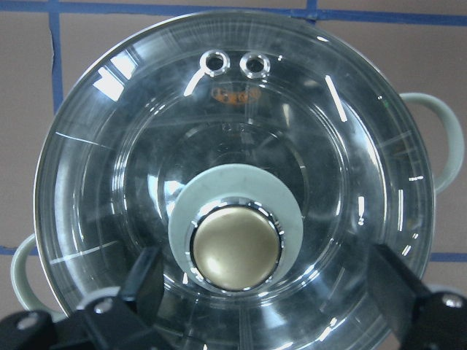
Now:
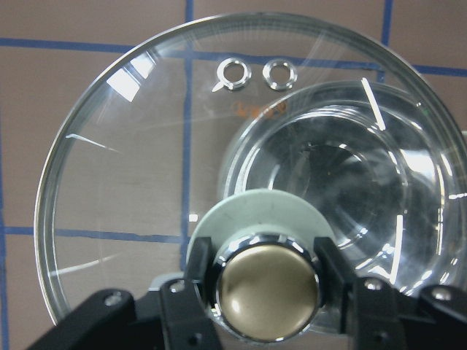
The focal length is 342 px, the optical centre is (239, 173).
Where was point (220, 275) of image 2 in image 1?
moved
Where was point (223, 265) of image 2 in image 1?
moved
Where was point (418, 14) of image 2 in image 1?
out of view
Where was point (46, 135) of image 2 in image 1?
out of view
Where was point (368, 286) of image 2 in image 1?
on the gripper
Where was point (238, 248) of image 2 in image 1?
moved
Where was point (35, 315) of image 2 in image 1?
out of view
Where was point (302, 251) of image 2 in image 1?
moved
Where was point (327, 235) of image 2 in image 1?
moved
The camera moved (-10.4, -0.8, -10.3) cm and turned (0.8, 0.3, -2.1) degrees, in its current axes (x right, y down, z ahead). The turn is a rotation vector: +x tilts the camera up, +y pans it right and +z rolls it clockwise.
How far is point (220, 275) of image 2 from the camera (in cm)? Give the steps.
Match in image 1: it moved, so can't triangulate
Depth ≈ 13.0 cm
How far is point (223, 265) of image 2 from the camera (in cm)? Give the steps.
Match in image 1: it moved, so can't triangulate
Depth ≈ 13.1 cm
